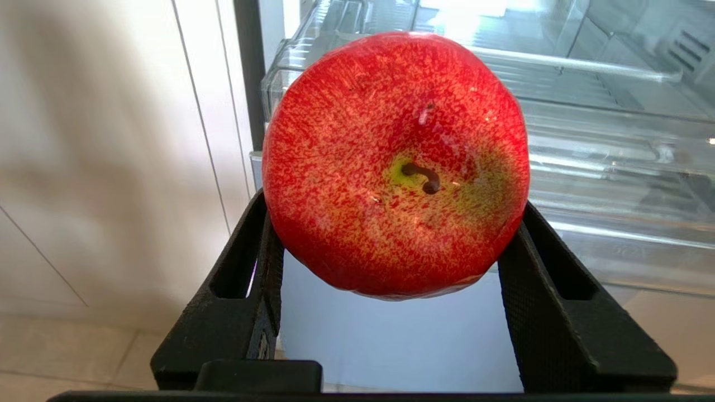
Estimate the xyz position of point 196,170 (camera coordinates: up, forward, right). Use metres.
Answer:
(0.050, 0.583, -0.263)

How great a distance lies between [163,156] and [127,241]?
0.273m

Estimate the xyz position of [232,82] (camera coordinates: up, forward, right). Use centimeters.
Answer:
(15.7, 47.4, -16.7)

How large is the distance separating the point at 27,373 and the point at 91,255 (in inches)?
18.50

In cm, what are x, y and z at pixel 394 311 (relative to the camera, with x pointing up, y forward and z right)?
(-21.3, 69.0, 6.8)

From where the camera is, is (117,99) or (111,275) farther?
(111,275)

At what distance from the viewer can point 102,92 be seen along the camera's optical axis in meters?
0.488

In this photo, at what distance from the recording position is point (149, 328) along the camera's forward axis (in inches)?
39.85

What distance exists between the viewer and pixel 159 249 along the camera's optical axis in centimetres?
73.9

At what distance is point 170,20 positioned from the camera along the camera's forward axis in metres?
0.420

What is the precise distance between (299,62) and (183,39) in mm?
149

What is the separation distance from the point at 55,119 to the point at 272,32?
36.3 cm

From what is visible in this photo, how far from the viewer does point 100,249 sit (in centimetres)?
74.9

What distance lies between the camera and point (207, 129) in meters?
0.526

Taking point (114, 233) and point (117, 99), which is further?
point (114, 233)

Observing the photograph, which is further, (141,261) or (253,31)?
(141,261)

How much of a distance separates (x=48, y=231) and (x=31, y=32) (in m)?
0.457

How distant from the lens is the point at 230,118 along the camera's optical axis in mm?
511

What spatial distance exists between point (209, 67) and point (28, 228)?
0.577 m

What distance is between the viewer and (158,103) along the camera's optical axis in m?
0.499

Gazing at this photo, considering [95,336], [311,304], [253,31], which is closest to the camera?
[253,31]

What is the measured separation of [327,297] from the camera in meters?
0.680

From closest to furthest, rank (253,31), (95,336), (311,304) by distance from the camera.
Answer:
(253,31) → (311,304) → (95,336)
